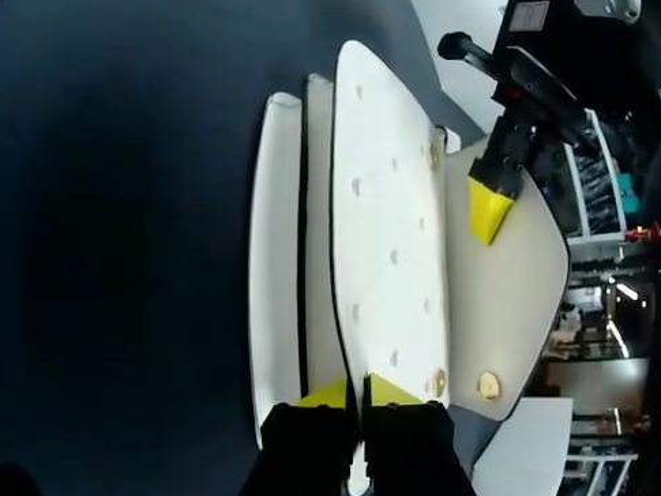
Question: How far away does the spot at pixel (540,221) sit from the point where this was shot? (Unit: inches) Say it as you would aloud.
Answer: Five inches

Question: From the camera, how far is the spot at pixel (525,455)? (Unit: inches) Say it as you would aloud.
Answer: Eleven inches

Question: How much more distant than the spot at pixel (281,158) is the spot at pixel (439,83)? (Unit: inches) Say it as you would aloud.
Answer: Eight inches

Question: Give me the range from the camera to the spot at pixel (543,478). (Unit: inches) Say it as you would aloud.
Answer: Nine inches

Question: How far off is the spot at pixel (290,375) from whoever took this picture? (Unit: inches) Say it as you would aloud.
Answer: Five inches

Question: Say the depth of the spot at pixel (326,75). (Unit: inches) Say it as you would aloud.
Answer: Seven inches

